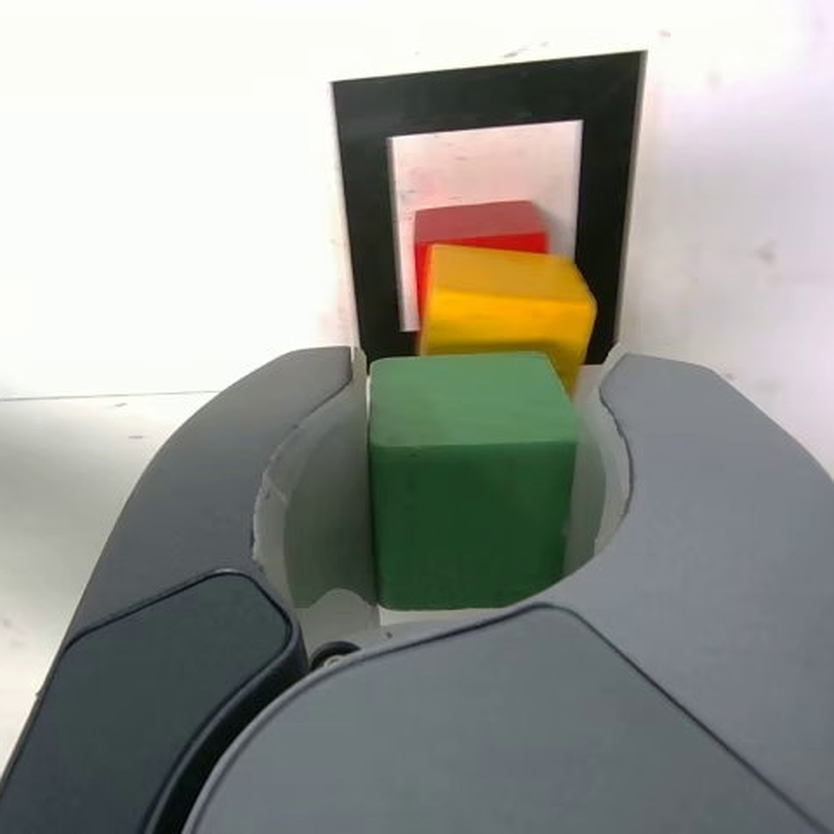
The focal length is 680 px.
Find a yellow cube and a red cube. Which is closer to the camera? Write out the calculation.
Yellow cube: pixel (494, 299), depth: about 16.6 cm
Red cube: pixel (509, 225), depth: about 20.7 cm
Comparison: 16.6 < 20.7
Closer: yellow cube
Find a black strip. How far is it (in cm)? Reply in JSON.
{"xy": [595, 91], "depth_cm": 21.2}
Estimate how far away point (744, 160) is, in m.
0.22
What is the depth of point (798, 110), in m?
0.21
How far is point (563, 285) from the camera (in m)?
0.17
